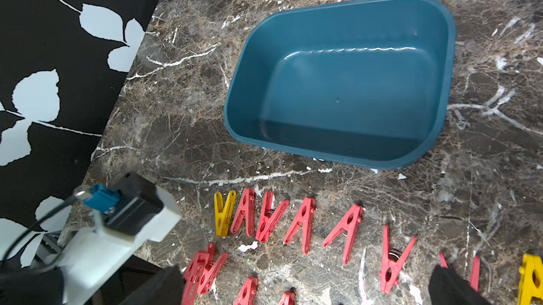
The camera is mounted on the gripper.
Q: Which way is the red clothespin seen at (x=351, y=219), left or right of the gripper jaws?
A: Right.
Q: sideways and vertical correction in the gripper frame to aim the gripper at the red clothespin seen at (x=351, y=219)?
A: 1.9 in right, 4.2 in down.
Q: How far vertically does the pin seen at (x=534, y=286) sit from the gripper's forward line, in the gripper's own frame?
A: 3.6 in down.
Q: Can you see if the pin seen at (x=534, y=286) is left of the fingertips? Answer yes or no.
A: No.
